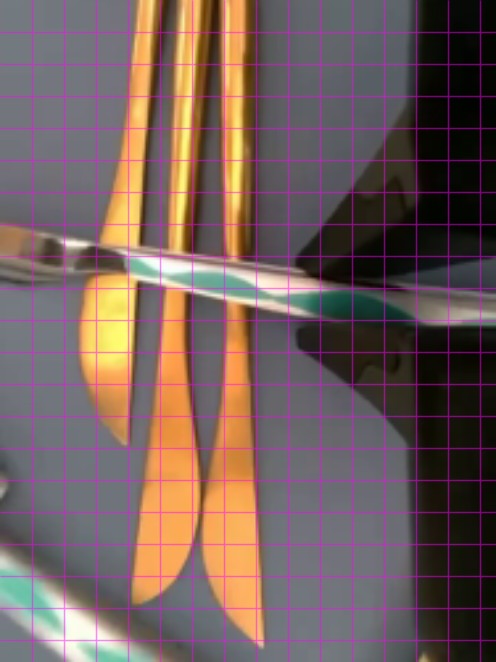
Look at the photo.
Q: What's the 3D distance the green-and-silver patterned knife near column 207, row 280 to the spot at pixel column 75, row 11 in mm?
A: 69 millimeters
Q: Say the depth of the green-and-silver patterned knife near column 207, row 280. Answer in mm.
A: 102 millimeters
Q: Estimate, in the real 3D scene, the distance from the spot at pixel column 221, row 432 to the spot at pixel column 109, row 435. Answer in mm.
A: 28 millimeters
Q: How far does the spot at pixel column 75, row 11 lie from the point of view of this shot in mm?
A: 104 millimeters
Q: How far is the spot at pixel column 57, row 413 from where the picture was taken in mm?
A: 110 millimeters
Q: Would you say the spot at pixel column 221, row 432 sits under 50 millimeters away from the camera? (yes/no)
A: no
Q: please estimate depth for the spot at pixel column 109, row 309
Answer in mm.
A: 108 millimeters
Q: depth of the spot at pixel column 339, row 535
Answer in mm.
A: 109 millimeters
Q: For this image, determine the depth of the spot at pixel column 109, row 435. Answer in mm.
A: 110 millimeters
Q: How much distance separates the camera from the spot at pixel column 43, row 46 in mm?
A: 105 millimeters
